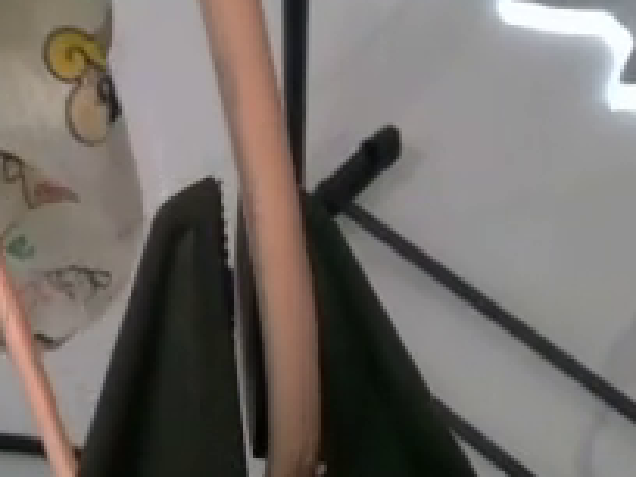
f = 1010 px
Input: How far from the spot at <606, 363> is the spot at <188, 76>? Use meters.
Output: 0.658 meters
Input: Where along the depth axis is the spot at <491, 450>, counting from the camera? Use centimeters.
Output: 116.0 centimeters
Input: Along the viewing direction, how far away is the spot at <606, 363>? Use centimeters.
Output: 122.4 centimeters
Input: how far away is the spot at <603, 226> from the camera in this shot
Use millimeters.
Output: 1314 millimeters
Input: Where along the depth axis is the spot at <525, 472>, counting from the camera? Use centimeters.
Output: 115.2 centimeters
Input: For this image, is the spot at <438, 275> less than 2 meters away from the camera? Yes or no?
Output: yes
